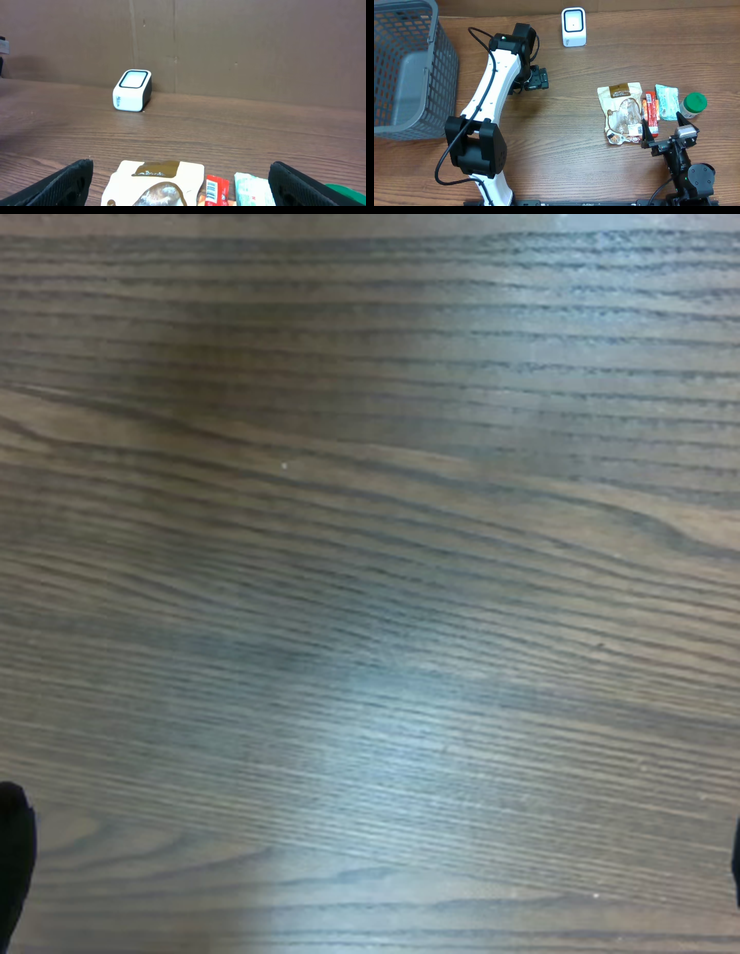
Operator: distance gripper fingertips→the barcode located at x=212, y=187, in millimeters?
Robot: 186 millimetres
